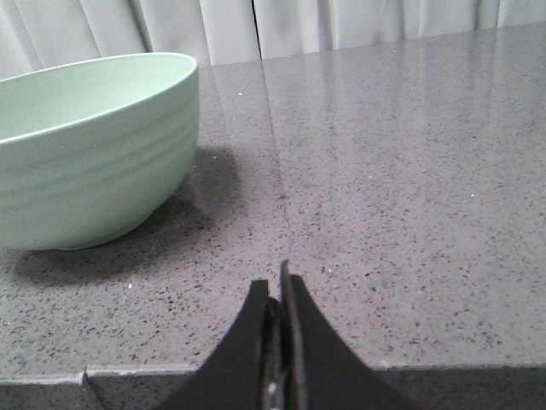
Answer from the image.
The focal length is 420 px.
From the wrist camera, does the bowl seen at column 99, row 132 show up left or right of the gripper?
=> left
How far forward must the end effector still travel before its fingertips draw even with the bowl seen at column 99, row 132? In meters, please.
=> 0.108
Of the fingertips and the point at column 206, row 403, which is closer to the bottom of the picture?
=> the point at column 206, row 403
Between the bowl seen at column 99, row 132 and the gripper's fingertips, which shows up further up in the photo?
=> the bowl seen at column 99, row 132
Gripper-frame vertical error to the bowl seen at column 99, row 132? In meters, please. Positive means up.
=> 0.026
